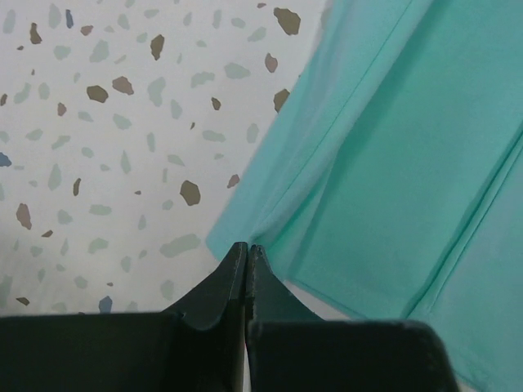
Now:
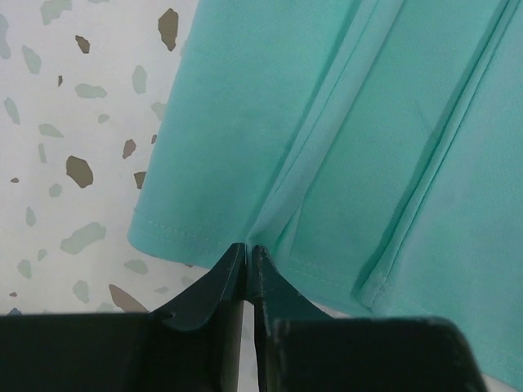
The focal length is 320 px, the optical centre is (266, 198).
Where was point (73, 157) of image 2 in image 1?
[188, 181]
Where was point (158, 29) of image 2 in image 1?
[273, 101]
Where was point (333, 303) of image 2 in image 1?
hidden
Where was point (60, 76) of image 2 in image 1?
[193, 122]
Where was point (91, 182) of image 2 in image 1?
[197, 202]
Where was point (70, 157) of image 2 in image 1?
[186, 181]
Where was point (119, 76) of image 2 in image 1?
[237, 128]
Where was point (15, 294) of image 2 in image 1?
[111, 284]
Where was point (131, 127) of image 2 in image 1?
[239, 166]
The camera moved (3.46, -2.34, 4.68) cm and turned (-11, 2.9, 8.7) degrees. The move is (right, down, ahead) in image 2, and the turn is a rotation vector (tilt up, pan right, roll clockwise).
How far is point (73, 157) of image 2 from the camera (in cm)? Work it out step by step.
Match in image 1: (188, 181)
Lens distortion: small
Without the rotation = (188, 181) rotated by (11, -2.9, -8.7) degrees = (162, 131)
Disparity in x = 162 - 73 = 89 px
Pixels from centre = 162 - 266 = -104 px
Depth = (focal length * move right - pixels from centre * move ahead) / disparity = (320 * 3.46 - (-104) * 4.68) / 89 = (1107.2 - (-486.72)) / 89 = 1593.92 / 89 = 17.9 cm
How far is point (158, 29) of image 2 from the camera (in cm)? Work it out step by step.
Match in image 1: (273, 101)
Lens distortion: small
Without the rotation = (273, 101) rotated by (11, -2.9, -8.7) degrees = (236, 30)
Disparity in x = 236 - 158 = 78 px
Pixels from centre = 236 - 266 = -30 px
Depth = (focal length * move right - pixels from centre * move ahead) / disparity = (320 * 3.46 - (-30) * 4.68) / 78 = (1107.2 - (-140.4)) / 78 = 1247.6 / 78 = 16.0 cm
